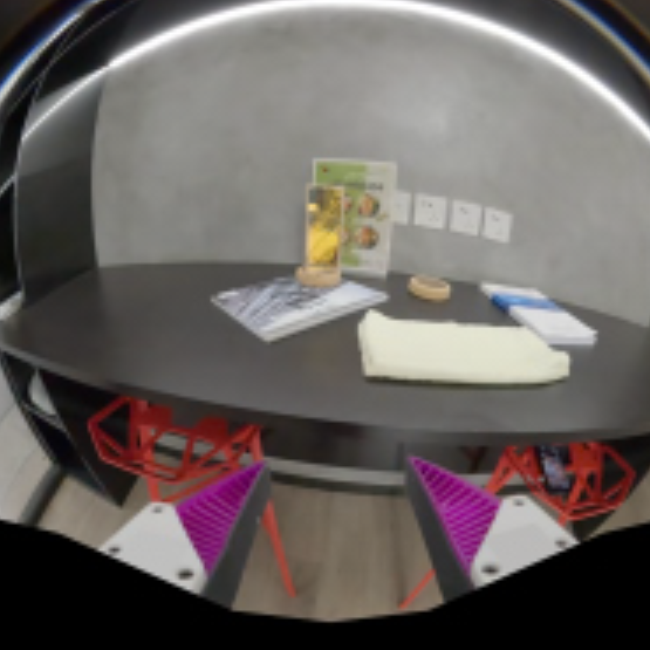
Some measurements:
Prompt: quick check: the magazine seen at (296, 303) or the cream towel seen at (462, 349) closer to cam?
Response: The cream towel

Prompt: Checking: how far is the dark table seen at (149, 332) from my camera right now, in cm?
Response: 50 cm

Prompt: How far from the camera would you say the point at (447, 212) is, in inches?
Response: 30 in

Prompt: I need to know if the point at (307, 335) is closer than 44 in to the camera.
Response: Yes

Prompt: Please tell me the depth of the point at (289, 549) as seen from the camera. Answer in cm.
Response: 101 cm

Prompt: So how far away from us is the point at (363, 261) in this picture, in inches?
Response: 32 in

